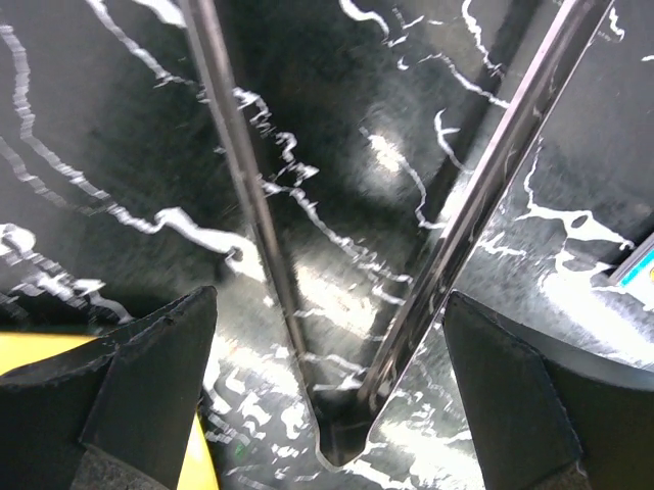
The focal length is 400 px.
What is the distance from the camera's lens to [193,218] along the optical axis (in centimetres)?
14.4

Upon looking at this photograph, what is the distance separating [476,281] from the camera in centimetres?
16.0

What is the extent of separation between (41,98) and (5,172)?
3.0 cm

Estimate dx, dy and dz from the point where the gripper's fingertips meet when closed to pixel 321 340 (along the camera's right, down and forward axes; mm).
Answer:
(-2, 19, 22)

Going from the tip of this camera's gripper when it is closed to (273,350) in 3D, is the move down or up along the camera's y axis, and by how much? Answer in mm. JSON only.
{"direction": "down", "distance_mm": 24}

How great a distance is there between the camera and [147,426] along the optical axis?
0.318 ft

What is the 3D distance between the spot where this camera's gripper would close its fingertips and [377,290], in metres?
0.023

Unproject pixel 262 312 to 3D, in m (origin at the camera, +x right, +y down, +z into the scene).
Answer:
(-0.028, 0.026, 0.163)

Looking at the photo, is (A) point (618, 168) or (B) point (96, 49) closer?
(B) point (96, 49)

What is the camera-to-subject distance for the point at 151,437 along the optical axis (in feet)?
0.325

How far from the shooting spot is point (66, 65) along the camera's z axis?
0.396 ft

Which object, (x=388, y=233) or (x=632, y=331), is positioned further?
(x=632, y=331)

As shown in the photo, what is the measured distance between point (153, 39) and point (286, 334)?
4.57 inches

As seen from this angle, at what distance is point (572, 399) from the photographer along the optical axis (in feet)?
0.227

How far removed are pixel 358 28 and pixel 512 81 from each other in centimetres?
5.2

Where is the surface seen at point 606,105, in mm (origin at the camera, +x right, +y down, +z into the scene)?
(91, -48, 131)

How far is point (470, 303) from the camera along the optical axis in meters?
0.129

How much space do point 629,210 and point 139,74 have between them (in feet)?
0.581

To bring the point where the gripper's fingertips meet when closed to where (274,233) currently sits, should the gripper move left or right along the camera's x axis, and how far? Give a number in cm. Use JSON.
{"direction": "left", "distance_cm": 1.9}

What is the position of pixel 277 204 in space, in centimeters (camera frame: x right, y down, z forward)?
(-1.9, -1.6, 14.3)

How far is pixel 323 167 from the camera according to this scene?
0.137m

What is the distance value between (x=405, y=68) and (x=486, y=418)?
105mm

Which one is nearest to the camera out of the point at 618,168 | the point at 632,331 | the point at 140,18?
the point at 140,18

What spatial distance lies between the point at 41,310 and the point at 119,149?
0.259ft

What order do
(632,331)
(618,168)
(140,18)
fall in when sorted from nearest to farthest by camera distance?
(140,18)
(618,168)
(632,331)

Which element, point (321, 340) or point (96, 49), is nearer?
point (96, 49)

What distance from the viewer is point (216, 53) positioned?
12.1cm
